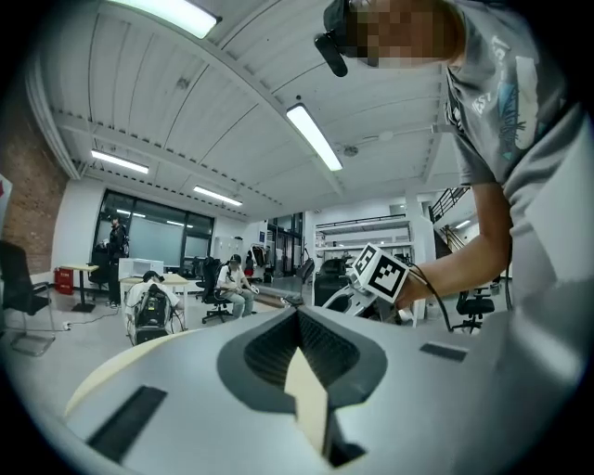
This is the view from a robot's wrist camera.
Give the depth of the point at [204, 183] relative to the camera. 3.0m
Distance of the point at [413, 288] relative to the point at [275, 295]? 4.2m
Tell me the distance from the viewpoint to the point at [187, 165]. 2.1m
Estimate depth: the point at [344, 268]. 1.3m
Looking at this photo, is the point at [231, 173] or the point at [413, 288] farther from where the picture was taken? the point at [231, 173]
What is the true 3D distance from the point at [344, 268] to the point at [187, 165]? 3.2m
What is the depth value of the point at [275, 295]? 3.9m
